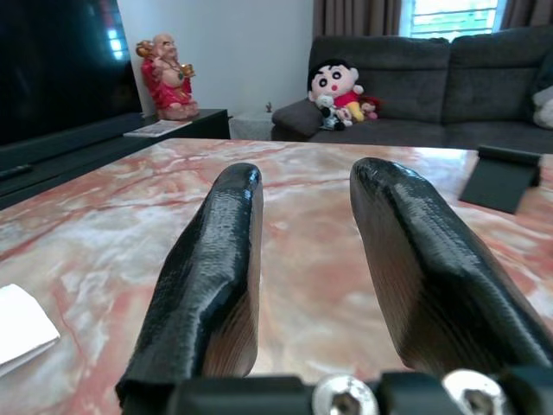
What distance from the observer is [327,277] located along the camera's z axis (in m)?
0.322

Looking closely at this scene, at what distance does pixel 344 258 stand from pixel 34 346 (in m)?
0.270

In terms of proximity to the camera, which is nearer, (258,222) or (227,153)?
(258,222)

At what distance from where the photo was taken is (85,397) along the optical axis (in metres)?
0.230

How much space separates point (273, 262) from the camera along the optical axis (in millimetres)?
350

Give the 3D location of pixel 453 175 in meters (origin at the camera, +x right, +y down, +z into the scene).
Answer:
(0.264, -0.040, 0.512)

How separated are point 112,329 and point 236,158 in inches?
16.72

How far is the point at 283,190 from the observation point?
1.667ft

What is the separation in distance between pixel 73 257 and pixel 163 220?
11.0 centimetres

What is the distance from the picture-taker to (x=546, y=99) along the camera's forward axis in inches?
57.40

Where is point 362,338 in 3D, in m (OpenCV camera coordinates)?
(0.065, 0.099, 0.254)

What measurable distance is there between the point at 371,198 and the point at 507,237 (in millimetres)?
356

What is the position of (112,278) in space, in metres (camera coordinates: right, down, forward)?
(-0.160, 0.075, 0.345)

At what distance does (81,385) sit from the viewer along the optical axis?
0.238m

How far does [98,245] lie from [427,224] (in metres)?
0.415

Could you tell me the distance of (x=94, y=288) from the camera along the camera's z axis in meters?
0.333

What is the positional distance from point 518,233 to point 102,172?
25.69 inches

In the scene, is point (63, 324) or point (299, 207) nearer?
point (63, 324)

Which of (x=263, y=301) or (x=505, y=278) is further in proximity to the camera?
(x=263, y=301)

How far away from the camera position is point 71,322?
0.294 meters

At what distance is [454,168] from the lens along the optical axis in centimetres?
53.8

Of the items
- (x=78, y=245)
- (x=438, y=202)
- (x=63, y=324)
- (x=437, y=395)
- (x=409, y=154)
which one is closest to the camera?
(x=437, y=395)

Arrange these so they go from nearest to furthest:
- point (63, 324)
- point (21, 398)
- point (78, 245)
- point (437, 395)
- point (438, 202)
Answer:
point (437, 395) → point (438, 202) → point (21, 398) → point (63, 324) → point (78, 245)
